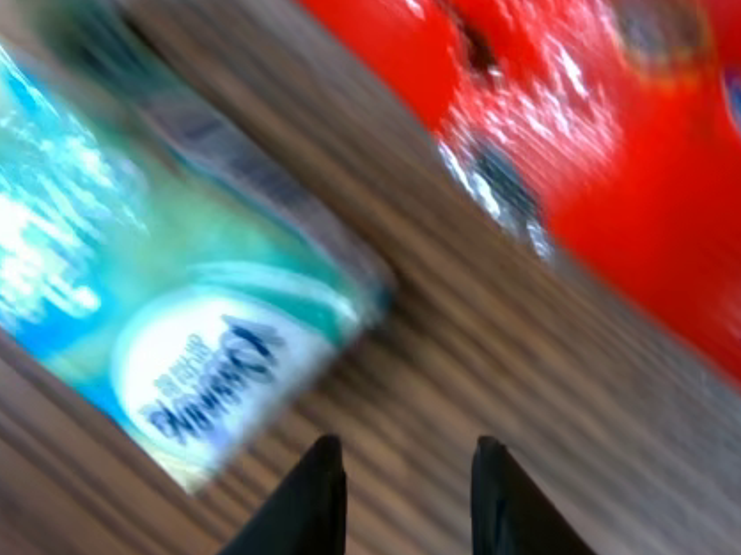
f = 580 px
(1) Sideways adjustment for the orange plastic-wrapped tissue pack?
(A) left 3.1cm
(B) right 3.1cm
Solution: (B)
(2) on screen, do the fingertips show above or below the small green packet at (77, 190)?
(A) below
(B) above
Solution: (A)
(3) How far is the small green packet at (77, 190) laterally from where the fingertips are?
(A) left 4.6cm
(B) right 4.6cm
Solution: (A)
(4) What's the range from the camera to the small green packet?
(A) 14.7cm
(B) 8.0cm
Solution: (B)
